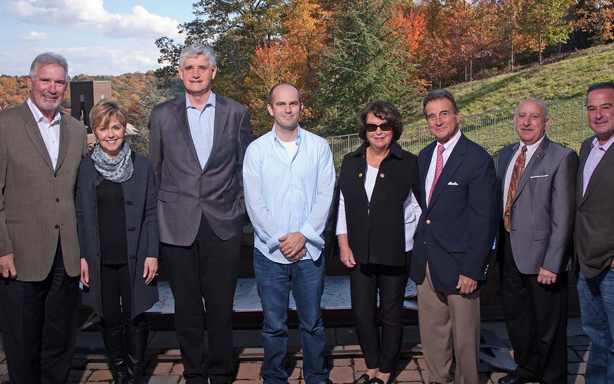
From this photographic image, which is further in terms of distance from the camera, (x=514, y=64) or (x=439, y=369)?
(x=514, y=64)

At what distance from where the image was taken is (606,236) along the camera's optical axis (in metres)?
3.22

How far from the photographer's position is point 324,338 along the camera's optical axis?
3.86m

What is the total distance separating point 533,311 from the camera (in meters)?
3.75

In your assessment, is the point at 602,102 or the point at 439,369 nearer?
the point at 602,102

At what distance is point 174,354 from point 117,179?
1.59 meters

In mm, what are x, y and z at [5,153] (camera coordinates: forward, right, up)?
(3468, -1796, 230)

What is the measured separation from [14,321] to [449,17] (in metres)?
40.9

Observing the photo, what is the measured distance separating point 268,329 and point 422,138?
1654cm

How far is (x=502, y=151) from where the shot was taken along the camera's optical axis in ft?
12.6

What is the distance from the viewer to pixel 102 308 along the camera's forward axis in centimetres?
374

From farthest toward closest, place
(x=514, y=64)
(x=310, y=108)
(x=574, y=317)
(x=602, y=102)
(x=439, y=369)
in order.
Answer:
(x=514, y=64) → (x=310, y=108) → (x=574, y=317) → (x=439, y=369) → (x=602, y=102)

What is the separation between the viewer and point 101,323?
12.5 feet

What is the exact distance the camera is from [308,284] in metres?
3.74

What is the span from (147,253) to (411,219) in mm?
1746

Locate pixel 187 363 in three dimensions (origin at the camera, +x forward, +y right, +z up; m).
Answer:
(3.87, -0.79, -1.15)

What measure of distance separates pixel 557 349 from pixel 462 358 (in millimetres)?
622

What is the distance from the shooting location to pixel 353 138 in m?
22.7

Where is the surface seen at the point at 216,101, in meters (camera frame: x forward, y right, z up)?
(3.77, -0.60, 0.60)

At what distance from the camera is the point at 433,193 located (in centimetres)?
354

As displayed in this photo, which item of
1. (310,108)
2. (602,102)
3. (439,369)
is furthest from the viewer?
(310,108)

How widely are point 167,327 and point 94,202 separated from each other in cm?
172

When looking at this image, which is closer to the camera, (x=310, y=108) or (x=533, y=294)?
(x=533, y=294)
